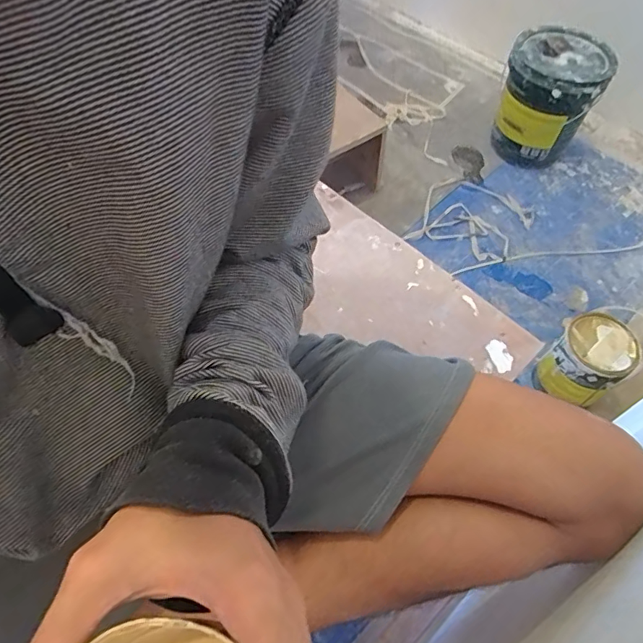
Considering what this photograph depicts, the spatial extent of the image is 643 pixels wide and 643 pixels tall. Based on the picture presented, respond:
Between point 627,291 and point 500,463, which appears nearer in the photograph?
point 500,463

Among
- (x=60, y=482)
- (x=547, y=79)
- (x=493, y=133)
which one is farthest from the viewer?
(x=493, y=133)

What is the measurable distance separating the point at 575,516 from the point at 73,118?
426 mm

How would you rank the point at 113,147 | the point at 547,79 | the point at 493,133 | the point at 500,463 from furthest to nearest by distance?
the point at 493,133 > the point at 547,79 > the point at 500,463 > the point at 113,147

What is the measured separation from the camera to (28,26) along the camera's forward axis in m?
0.179

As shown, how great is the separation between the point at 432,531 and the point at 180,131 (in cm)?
33.4

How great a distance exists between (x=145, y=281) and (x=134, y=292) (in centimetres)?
1.8

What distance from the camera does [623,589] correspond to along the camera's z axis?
34.4 cm

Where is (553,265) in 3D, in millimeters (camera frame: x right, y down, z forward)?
(664, -159, 1371)

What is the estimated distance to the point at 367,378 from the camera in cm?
41.6

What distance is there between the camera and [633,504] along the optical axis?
380 mm

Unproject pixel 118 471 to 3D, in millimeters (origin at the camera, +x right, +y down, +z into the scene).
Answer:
(-135, 100, 322)

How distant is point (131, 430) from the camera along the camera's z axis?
1.042 ft

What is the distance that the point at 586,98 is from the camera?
127.5 cm

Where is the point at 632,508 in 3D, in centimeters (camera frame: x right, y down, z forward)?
(25.3, 15.2, 38.0)

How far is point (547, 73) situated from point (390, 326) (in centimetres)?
106.1

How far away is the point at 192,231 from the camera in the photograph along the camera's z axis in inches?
9.99

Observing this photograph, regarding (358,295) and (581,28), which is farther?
(581,28)

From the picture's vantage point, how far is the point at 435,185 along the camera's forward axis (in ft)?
5.004

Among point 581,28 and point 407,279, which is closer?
point 407,279

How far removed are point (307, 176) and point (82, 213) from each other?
131 mm

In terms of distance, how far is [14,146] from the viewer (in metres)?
0.208

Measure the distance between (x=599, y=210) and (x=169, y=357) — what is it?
5.047 ft
